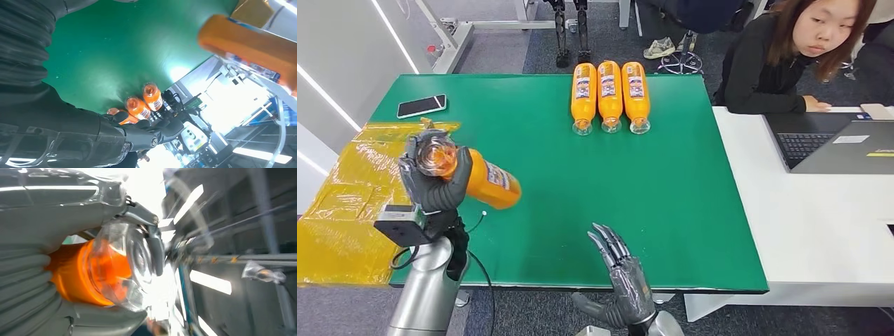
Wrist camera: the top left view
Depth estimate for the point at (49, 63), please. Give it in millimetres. 266 millimetres or so.
